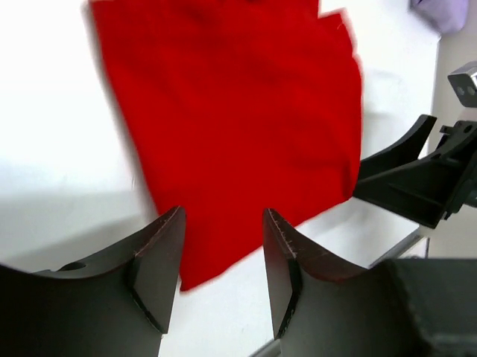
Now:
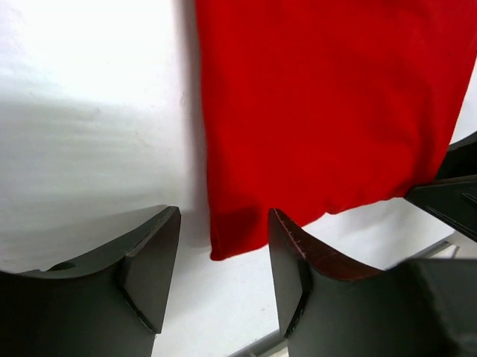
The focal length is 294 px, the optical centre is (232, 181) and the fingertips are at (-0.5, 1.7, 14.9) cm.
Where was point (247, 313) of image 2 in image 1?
[227, 336]
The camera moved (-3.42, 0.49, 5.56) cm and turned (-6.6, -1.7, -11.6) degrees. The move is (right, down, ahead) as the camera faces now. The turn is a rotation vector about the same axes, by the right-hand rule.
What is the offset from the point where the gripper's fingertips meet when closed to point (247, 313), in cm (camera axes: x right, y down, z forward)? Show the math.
Match in image 1: (227, 336)
Lens distortion: small
Without the rotation = (227, 336) rotated by (6.6, 1.7, 11.6) degrees = (210, 292)
Parallax in x = 210 − 247 = -37 px
Pixels from centre = 210 − 232 = -22 px
Depth = (focal length × move right − pixels from centre × move ahead) / parallax = (294 × (-3.42) − (-22) × 5.56) / (-37) = (-1005.48 − (-122.32)) / (-37) = -883.16 / (-37) = 23.9 cm
Right of the camera = (x − centre x) × depth / focal length = (247 − 232) × 23.9 / 294 = 1.2 cm
Down from the camera = (y − centre y) × depth / focal length = (313 − 181) × 23.9 / 294 = 10.7 cm
Offset = (right, down, depth) − fingertips = (1.2, 10.7, 23.9) − (-0.5, 1.7, 14.9) = (1.7, 9.0, 9.0) cm
Between the fingers? no
